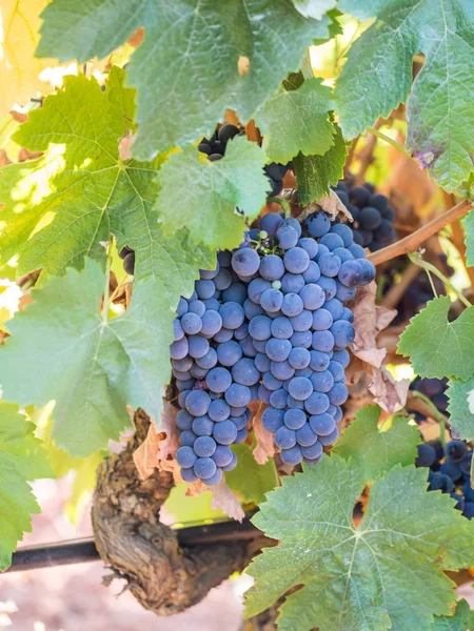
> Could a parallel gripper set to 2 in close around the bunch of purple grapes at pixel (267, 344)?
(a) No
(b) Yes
(a)
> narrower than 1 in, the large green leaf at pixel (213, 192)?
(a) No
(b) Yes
(a)
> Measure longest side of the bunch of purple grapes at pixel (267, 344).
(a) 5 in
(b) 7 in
(b)
